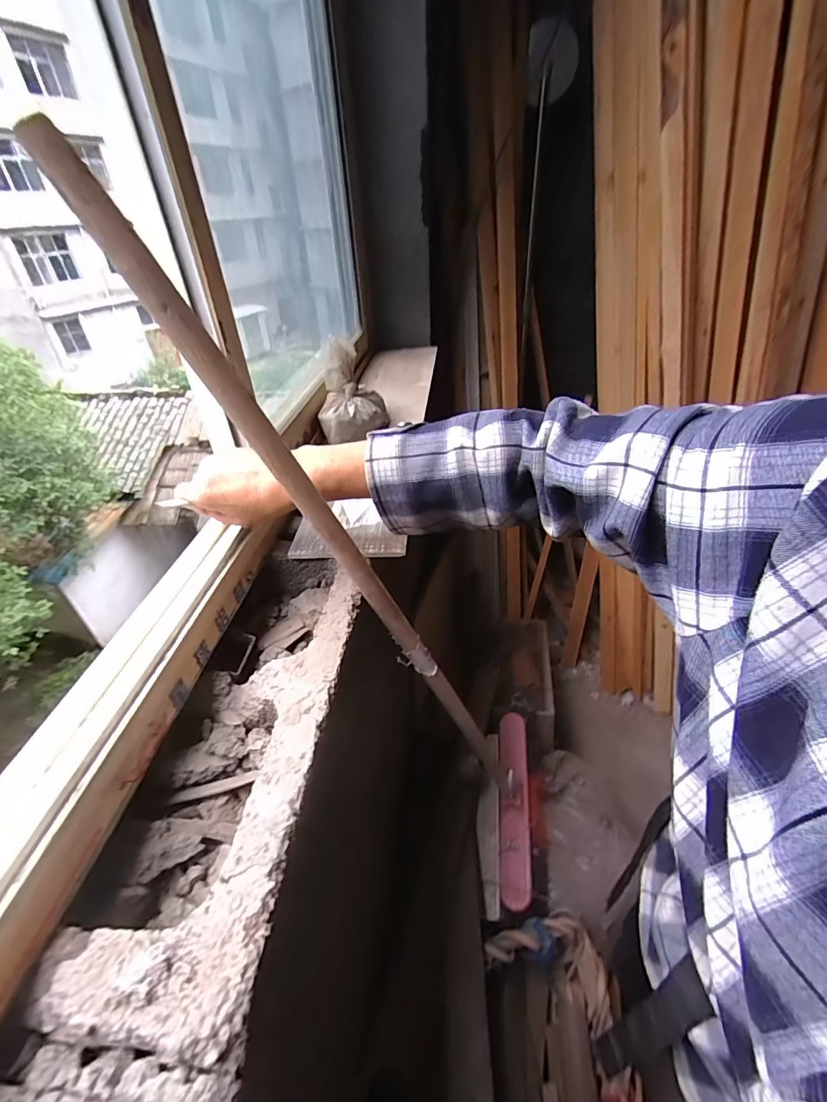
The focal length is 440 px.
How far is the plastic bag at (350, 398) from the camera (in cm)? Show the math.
Edges: (337, 340), (337, 444)
Actual span ≈ 15.1 cm
Span in the image = 444 − 340 = 104 px
Distance = focal length × actual span ÷ span in the image = 440 × 15.1 ÷ 104 = 63.9 cm
